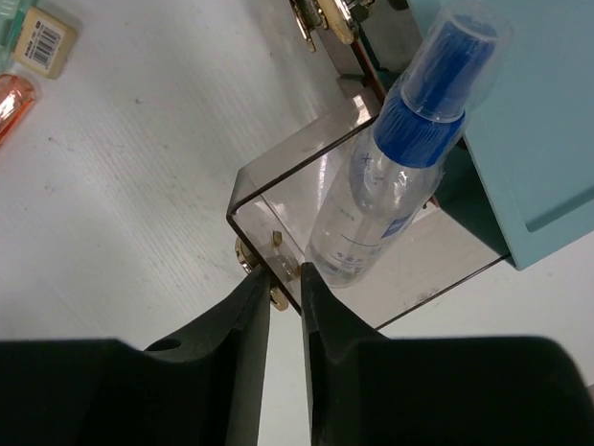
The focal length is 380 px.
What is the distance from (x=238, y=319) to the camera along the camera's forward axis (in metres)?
0.090

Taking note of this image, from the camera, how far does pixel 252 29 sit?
23.4 cm

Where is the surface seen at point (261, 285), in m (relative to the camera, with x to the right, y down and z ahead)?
(-0.011, 0.019, 0.119)

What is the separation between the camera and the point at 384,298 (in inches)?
6.63

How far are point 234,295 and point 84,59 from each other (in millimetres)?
206

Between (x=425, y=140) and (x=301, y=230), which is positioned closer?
(x=425, y=140)

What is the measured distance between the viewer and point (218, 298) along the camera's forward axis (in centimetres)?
30.3

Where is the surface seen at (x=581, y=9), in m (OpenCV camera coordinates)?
(0.086, -0.064, 0.113)

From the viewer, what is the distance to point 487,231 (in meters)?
0.167

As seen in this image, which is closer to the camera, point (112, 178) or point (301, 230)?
point (301, 230)

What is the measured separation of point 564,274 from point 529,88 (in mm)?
279

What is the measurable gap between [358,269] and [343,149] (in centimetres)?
4.9

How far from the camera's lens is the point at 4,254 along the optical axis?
27.1 centimetres

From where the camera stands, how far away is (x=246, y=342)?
83 mm

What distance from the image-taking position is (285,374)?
33.9cm

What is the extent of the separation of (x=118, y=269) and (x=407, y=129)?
255mm

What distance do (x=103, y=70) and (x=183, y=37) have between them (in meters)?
0.054

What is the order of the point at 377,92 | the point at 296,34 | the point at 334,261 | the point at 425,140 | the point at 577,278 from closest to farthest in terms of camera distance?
1. the point at 425,140
2. the point at 334,261
3. the point at 377,92
4. the point at 296,34
5. the point at 577,278

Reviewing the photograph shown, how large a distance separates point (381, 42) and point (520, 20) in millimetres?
53

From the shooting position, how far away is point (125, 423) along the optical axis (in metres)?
0.035

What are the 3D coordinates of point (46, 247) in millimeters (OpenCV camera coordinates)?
(-182, 18, 273)

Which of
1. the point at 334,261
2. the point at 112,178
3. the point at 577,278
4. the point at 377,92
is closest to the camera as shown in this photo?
the point at 334,261
